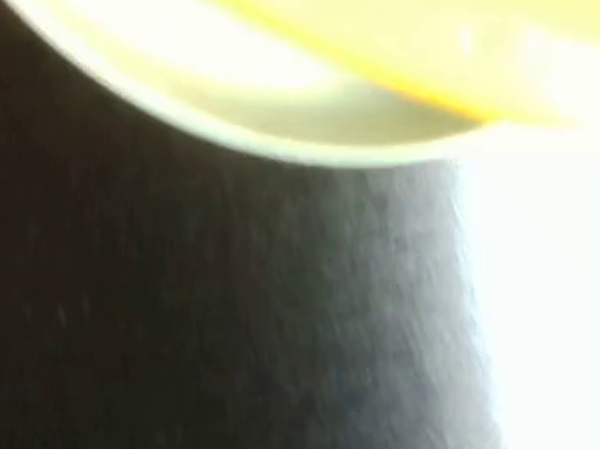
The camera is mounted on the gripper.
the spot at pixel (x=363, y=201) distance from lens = 246 millimetres.
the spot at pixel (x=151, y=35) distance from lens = 219 millimetres.
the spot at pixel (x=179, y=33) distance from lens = 221 millimetres.
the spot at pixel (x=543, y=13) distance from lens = 196 millimetres.
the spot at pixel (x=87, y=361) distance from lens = 237 millimetres.
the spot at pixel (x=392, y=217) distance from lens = 248 millimetres.
